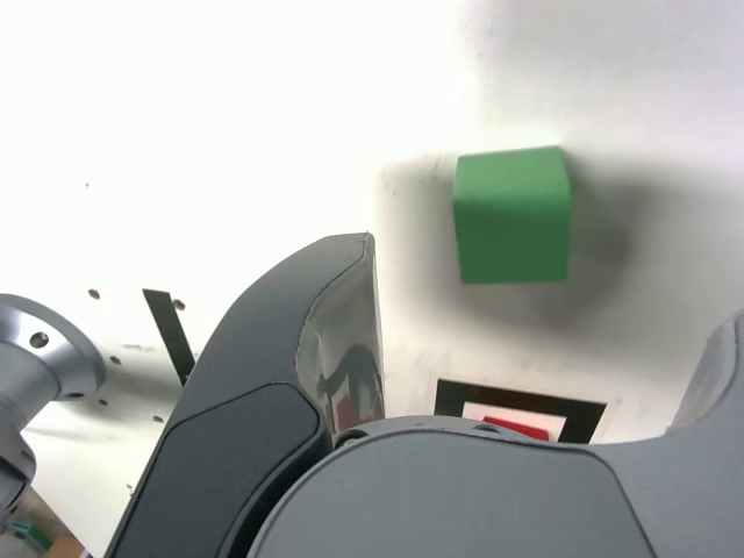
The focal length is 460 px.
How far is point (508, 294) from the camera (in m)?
0.231
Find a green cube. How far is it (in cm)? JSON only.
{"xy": [512, 214], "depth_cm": 16.2}
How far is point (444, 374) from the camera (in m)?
0.274
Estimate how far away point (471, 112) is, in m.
0.182
